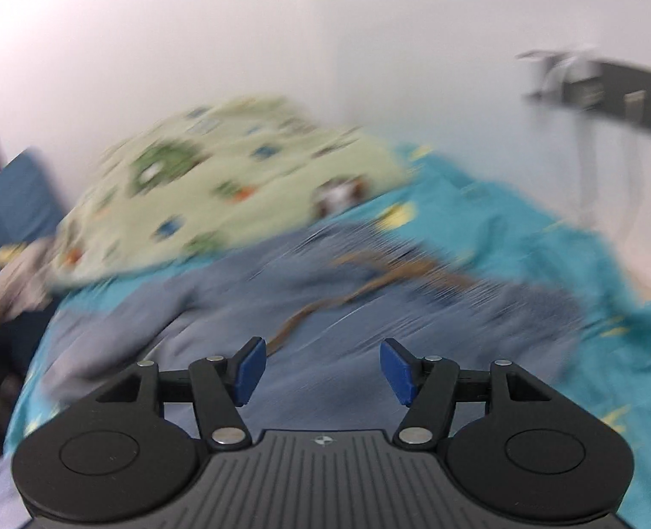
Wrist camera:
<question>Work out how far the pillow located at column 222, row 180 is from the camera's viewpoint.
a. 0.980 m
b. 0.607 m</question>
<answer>b. 0.607 m</answer>
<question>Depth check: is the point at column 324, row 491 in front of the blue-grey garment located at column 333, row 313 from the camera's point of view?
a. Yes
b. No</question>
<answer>a. Yes</answer>
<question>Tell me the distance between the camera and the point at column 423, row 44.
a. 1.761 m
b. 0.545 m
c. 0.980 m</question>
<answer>b. 0.545 m</answer>
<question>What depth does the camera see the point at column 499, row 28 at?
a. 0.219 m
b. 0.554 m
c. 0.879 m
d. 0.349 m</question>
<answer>d. 0.349 m</answer>
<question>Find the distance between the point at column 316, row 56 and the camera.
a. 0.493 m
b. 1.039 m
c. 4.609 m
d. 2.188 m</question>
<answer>b. 1.039 m</answer>
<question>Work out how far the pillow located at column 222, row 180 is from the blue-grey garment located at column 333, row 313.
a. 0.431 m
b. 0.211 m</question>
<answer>a. 0.431 m</answer>
